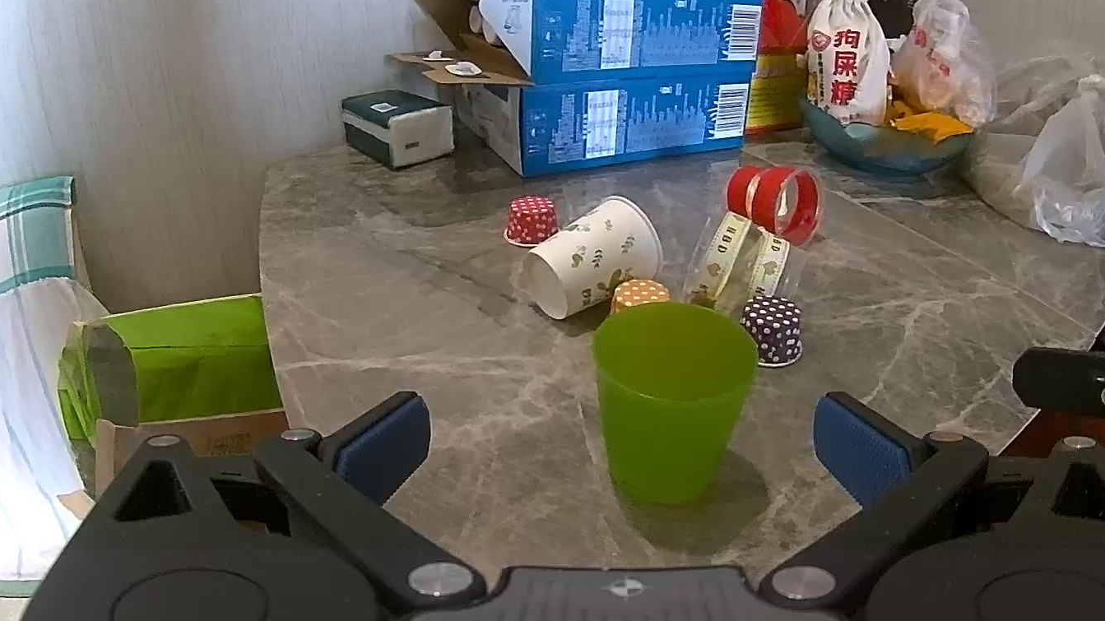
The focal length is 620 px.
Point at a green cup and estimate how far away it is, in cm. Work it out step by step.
Pixel: (677, 370)
Edge pixels: (669, 302), (692, 499)
Apparent size = √((692 − 669)² + (499 − 302)²) = 198 px
True size ≈ 9.9 cm
Distance = focal length × true size / apparent size = 620 × 9.9 / 198 = 31.0 cm
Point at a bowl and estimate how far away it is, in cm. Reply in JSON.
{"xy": [883, 151], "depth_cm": 67.7}
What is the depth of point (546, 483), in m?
0.297
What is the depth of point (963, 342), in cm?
41.5
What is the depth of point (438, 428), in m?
0.325
